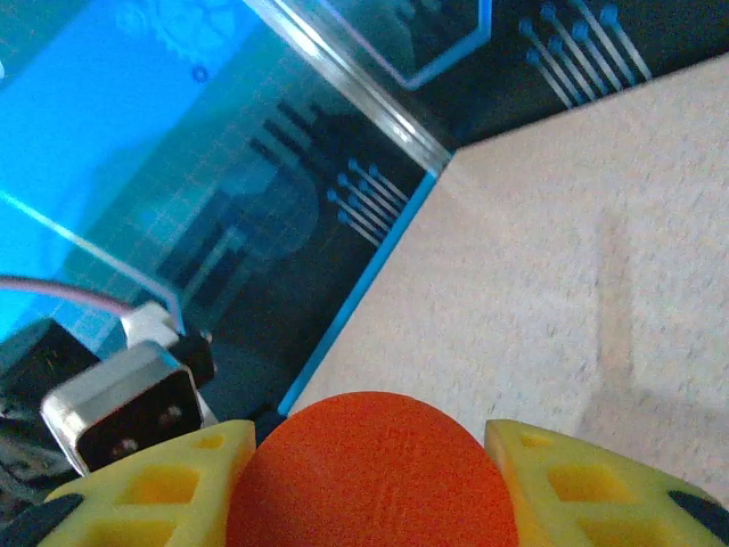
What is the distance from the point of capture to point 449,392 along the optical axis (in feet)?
1.486

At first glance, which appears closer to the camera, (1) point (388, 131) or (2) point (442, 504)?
(2) point (442, 504)

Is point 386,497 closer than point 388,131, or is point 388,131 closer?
point 386,497

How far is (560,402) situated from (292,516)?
32.5cm

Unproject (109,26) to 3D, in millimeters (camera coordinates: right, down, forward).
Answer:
(-392, -384, 675)

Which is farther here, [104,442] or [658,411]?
[658,411]

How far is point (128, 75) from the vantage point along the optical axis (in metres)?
0.687

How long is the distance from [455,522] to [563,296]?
1.244ft

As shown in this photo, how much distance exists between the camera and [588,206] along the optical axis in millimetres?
456

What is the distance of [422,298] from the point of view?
2.001ft

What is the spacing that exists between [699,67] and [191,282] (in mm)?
723

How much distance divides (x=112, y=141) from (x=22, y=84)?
0.130m

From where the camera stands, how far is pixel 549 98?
2.052 feet

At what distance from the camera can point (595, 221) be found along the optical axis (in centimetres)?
43.5

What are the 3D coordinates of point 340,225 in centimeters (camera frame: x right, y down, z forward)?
(-4.9, -10.0, 84.2)

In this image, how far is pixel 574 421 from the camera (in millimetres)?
326

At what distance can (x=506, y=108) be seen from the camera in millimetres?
691

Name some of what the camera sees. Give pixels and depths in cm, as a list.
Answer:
- orange cap (370, 467): 7.7 cm
